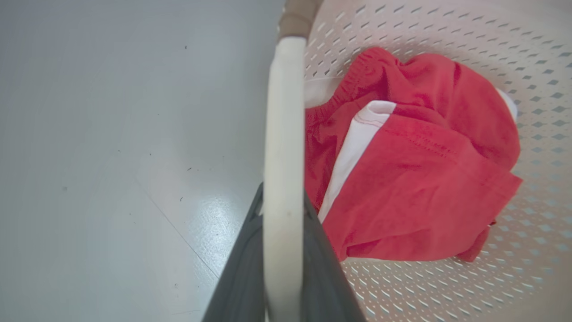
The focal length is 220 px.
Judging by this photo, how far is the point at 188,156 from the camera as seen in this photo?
0.226 m

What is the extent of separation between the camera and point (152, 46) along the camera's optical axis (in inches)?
8.80

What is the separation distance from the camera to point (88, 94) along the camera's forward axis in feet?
0.716

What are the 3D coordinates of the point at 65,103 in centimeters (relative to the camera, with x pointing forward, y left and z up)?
(21.6, 22.4, 6.8)

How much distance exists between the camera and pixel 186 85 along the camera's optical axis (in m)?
0.227

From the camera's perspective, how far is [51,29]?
0.683 ft

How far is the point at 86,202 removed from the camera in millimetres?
217

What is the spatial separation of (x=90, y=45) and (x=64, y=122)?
0.083m

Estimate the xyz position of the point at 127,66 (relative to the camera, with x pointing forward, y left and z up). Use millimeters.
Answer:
(222, 162, 106)

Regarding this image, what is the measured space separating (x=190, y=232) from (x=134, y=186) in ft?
0.248

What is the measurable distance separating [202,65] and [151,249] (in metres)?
0.194

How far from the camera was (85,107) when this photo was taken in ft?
0.716

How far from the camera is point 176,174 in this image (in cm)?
22.6

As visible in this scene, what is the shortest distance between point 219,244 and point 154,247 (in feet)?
0.222
